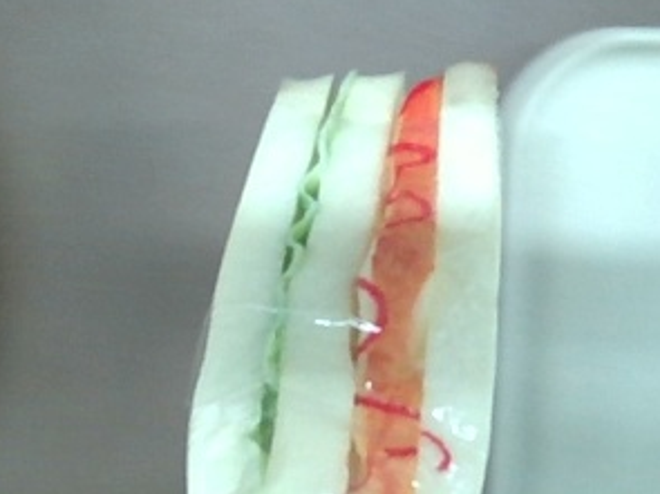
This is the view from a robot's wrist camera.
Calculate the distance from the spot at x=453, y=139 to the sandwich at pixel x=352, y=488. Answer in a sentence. They're about 7.3 cm apart.
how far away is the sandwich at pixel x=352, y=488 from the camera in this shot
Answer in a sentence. The sandwich at pixel x=352, y=488 sits about 12.2 cm away.
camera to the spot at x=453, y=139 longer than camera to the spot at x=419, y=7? No
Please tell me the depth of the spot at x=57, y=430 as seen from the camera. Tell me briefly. Maybe 29.3 cm.
